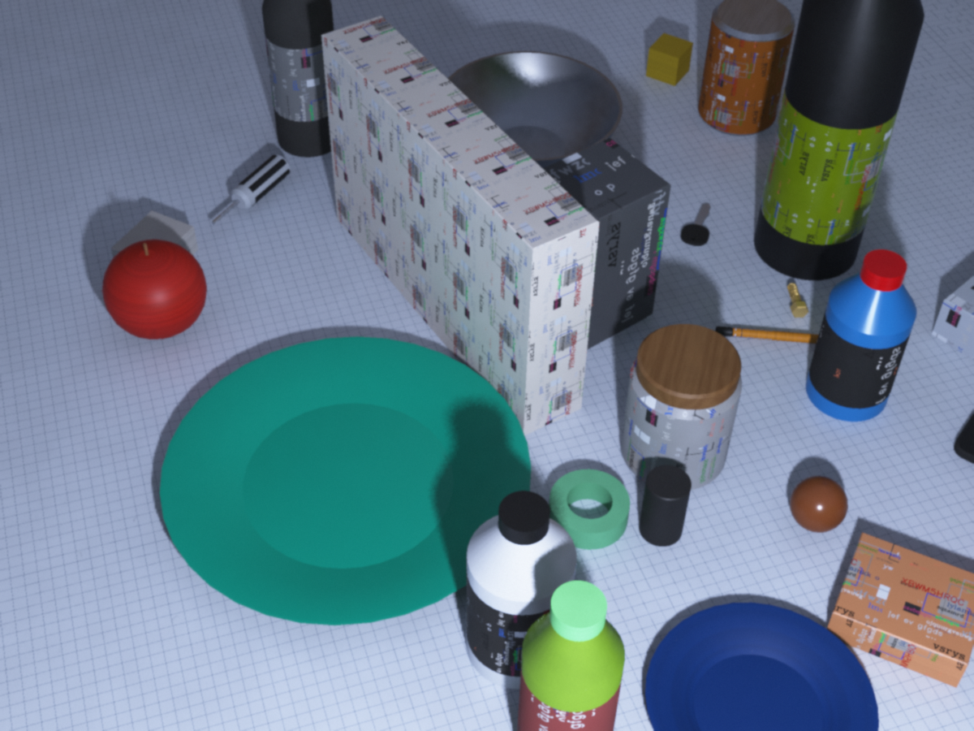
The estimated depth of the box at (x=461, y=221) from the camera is 95.2 centimeters.
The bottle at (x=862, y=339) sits 96.2 centimeters from the camera.
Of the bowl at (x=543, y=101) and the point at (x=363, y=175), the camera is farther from the bowl at (x=543, y=101).
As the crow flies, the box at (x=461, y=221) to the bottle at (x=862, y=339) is 29.8 centimeters.
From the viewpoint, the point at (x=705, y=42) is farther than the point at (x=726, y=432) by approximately 43.6 centimeters.
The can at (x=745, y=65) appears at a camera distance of 120.7 centimeters.
